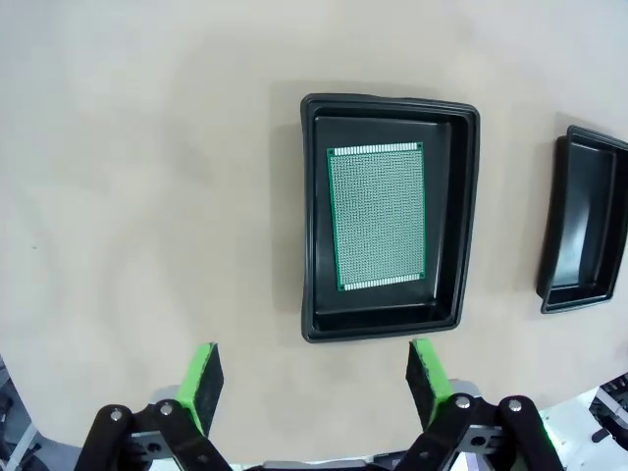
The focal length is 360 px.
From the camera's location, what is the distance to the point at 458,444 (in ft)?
0.293

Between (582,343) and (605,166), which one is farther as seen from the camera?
(582,343)

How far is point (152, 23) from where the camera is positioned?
0.223 meters

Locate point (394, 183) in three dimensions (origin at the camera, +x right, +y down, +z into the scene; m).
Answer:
(0.066, -0.047, 0.281)

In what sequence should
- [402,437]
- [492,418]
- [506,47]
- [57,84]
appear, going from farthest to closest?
[402,437] → [506,47] → [57,84] → [492,418]

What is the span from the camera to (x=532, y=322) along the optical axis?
345 millimetres

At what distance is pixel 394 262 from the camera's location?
0.301 meters

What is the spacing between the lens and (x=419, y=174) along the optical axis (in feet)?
0.924

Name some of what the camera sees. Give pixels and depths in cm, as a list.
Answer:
- empty tray [589, 231]: 32.0 cm

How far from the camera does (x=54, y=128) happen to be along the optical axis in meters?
0.233

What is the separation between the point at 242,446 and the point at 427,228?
0.306m

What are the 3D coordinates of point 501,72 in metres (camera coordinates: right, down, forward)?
(0.170, -0.152, 0.264)

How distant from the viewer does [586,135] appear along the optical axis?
0.852ft

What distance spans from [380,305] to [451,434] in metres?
0.220

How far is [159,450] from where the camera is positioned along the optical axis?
0.101 metres

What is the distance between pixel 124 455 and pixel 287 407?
263mm

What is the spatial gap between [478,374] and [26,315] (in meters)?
0.498

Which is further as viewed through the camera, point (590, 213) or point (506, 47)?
point (590, 213)
